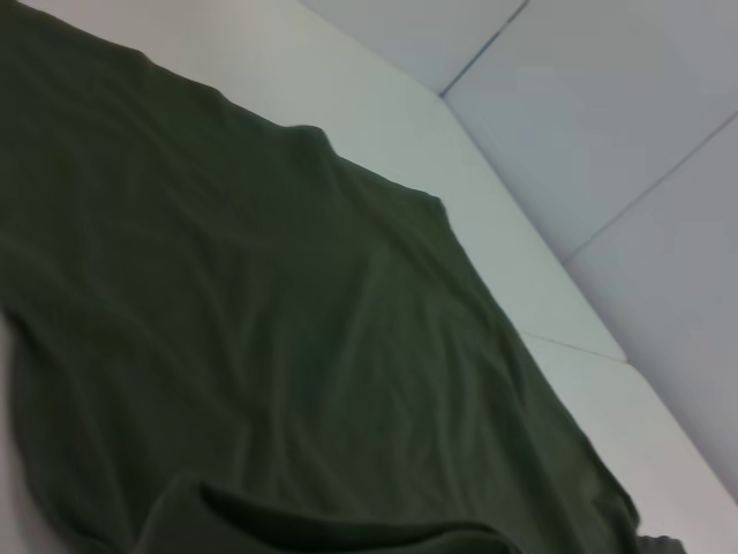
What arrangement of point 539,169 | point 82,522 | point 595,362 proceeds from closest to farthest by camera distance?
point 82,522
point 595,362
point 539,169

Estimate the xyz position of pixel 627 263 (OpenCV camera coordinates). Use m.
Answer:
(0.371, -0.026, 0.986)

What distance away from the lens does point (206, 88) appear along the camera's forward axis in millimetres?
565

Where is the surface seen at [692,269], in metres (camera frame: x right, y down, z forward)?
(0.432, -0.017, 0.927)

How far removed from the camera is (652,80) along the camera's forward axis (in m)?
1.003

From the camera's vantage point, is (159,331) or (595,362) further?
(595,362)

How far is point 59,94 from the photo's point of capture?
0.426 metres

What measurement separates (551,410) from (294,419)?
0.315 meters

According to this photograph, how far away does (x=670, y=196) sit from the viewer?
0.961m

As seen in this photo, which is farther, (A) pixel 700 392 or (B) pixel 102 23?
(A) pixel 700 392

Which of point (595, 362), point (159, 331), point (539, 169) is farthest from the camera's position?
point (539, 169)

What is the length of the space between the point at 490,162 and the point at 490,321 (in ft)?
1.855

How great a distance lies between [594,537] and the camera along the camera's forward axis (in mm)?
498

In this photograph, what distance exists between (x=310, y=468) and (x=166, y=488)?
87mm

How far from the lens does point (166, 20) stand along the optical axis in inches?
24.68

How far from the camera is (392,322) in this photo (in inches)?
20.52

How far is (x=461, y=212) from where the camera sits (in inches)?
33.69

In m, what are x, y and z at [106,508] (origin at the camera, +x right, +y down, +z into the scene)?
(-0.093, 0.083, 0.260)

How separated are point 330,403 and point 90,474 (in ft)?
0.518

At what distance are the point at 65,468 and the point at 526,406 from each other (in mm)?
394

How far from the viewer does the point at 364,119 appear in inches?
33.14

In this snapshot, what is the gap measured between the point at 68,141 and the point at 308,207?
197 mm

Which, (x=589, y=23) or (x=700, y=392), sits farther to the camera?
(x=589, y=23)
